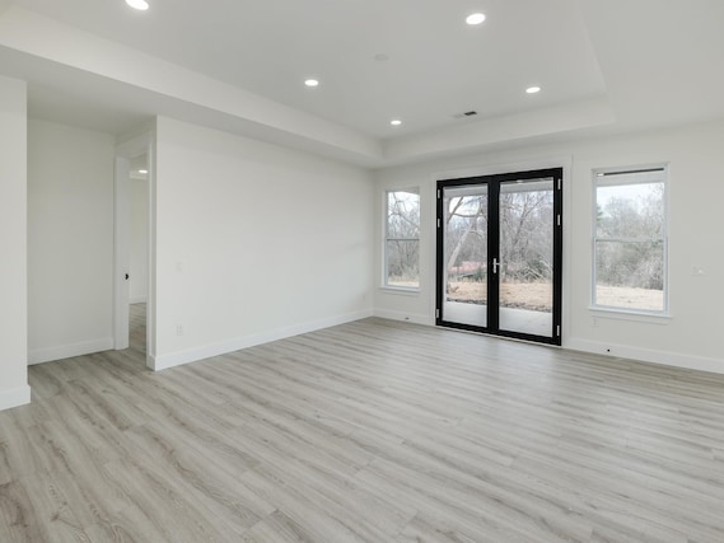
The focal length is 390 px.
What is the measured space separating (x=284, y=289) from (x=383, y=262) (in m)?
2.30

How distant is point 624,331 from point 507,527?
3.90 meters

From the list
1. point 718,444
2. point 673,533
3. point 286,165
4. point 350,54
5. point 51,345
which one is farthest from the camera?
point 286,165

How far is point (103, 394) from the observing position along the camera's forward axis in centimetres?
356

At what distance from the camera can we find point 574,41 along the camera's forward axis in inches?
124

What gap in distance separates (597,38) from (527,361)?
131 inches

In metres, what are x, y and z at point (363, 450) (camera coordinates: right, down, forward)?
(0.01, 1.22, 2.64)

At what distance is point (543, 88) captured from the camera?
4116mm

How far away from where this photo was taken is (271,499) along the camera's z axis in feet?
7.01

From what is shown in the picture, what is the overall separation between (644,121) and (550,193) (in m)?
1.35

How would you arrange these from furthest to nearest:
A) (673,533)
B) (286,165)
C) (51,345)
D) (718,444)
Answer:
(286,165) > (51,345) > (718,444) > (673,533)

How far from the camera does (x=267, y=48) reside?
3.36m

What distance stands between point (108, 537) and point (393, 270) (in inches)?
232

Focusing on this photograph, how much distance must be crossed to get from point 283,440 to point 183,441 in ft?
2.26

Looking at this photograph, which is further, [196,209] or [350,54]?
[196,209]

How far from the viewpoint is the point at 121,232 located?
507 centimetres

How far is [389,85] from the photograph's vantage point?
4.12 metres

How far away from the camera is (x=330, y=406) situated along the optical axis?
3.35 meters

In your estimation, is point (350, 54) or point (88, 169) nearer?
point (350, 54)

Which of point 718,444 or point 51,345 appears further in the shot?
point 51,345

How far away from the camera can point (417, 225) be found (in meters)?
6.91

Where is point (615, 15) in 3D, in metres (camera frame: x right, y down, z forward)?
(1.52, -1.53, 2.32)

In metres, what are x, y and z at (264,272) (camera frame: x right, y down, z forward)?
(-1.36, 0.02, 5.43)
